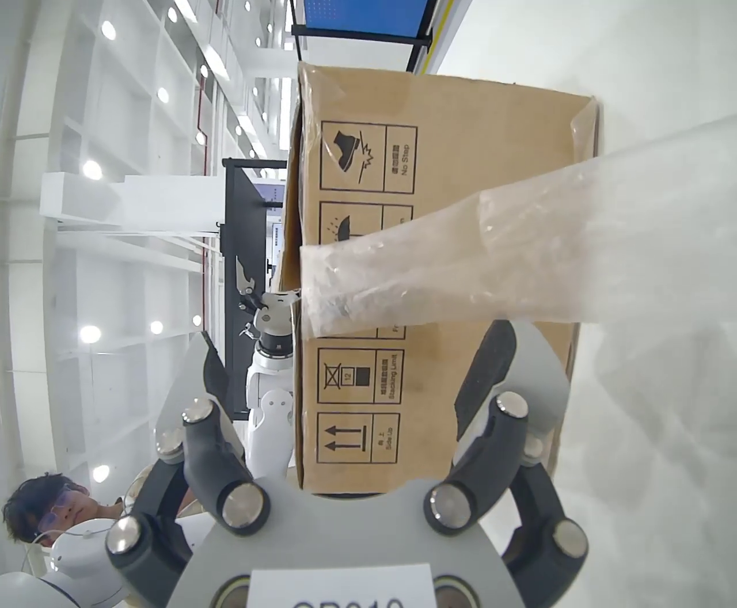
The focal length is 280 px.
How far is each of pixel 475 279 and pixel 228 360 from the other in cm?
84.0

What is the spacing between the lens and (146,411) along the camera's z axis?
4148 millimetres

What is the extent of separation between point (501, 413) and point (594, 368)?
4.16 inches

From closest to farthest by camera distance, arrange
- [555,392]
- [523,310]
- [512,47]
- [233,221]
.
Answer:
[555,392] < [523,310] < [512,47] < [233,221]

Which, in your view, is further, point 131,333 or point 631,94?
point 131,333

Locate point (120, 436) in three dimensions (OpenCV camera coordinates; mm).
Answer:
(-3285, 1793, 3674)

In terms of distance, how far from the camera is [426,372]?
0.533 ft

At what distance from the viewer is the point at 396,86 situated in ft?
0.443

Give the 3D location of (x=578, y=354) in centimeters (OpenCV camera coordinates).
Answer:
(11.9, 2.8, 15.0)

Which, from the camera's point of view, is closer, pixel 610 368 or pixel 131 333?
pixel 610 368

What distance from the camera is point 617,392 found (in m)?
0.126

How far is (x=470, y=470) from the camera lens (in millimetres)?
65

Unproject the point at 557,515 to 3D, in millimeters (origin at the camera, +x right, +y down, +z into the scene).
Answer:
(50, 54, 68)

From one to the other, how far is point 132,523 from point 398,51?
10.511 ft

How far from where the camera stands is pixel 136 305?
13.567ft

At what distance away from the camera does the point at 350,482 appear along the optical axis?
0.579 ft

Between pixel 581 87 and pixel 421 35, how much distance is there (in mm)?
2893

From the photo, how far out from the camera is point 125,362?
3902mm

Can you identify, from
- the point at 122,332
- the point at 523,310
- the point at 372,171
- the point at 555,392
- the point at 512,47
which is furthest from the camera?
the point at 122,332

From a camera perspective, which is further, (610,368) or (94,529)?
(94,529)

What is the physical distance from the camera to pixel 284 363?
43.2 centimetres

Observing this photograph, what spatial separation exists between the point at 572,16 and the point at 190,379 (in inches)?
10.77

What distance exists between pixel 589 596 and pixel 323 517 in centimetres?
18.7
